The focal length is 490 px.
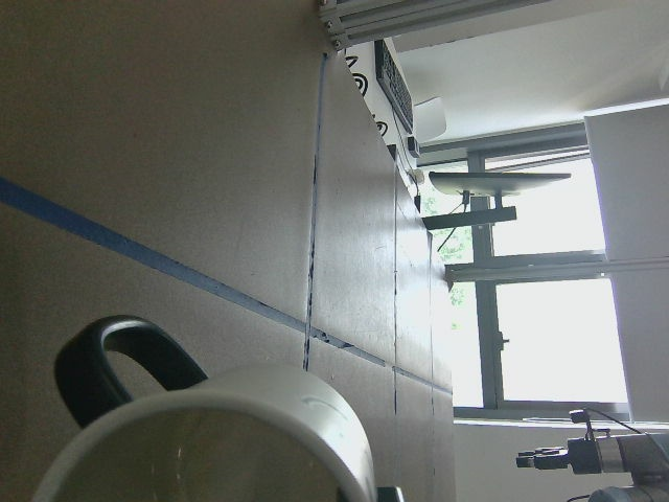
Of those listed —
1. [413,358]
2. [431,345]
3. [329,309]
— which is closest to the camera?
[329,309]

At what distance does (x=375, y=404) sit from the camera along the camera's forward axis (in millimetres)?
708

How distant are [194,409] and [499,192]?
122.1cm

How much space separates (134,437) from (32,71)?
0.576 feet

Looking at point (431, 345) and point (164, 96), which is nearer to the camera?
point (164, 96)

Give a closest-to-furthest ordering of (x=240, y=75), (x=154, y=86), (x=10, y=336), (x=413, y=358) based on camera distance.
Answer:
(x=10, y=336), (x=154, y=86), (x=240, y=75), (x=413, y=358)

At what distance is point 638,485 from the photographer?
2.664ft

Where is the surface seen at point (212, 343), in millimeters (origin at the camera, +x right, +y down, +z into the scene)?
(-86, 64, 341)

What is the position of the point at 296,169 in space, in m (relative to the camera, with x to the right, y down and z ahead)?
(-0.039, -0.085, 0.494)

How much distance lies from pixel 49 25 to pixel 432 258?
1116 mm

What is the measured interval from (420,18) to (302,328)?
0.387 meters

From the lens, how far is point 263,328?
41.2 cm

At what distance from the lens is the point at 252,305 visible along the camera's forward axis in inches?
15.56

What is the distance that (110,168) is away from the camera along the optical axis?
0.262 meters

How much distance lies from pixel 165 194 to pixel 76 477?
0.207m

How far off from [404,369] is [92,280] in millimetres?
719

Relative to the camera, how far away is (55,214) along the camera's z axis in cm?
22.8

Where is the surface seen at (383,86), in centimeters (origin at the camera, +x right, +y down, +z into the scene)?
(13.4, -46.2, 134.3)

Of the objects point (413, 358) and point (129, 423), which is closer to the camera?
point (129, 423)

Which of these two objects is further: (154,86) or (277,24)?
(277,24)

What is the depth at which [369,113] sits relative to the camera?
780 millimetres

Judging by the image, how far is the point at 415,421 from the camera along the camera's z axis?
0.952 metres

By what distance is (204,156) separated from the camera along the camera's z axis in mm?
345
